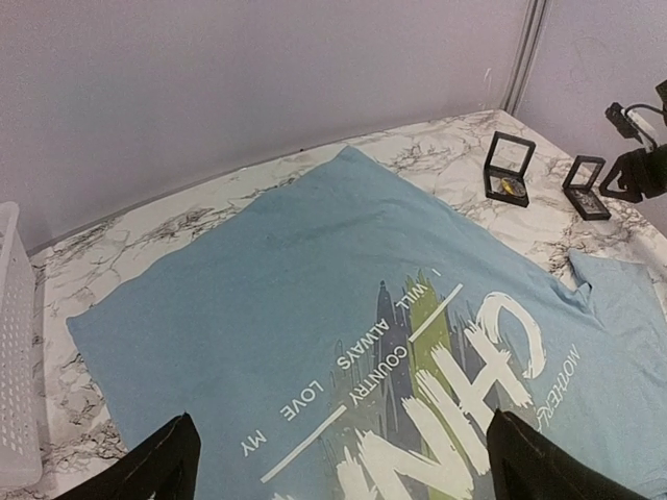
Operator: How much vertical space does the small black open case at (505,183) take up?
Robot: approximately 0.7 inches
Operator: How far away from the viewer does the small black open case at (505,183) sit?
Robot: approximately 19.2 inches
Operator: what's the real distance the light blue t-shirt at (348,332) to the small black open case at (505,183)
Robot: approximately 13.4 inches
